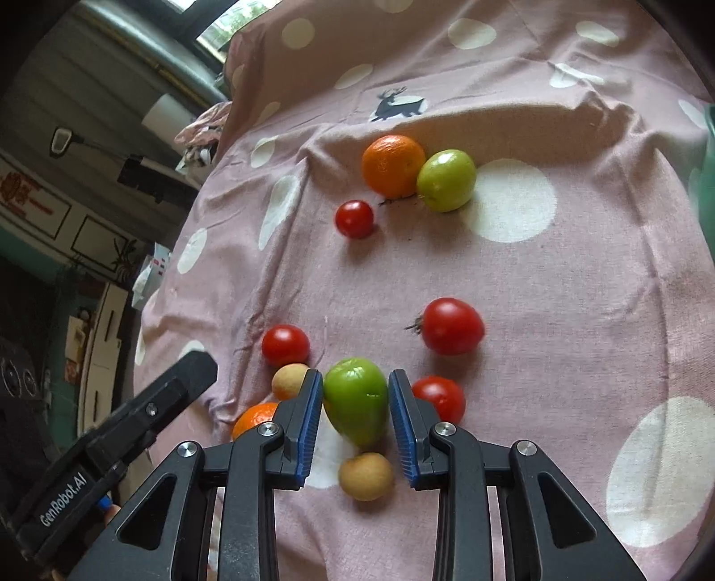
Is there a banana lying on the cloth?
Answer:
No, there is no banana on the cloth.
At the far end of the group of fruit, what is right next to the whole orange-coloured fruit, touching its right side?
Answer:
A yellowish-green fruit
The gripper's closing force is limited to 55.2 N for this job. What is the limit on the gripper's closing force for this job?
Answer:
The closing force is limited to 55.2 N.
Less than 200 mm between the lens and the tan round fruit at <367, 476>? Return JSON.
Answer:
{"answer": true}
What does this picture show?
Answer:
A black two-jawed gripper is positioned around a green fruit on a pink cloth with white spots, with small red, orange, green and tan fruits scattered about.
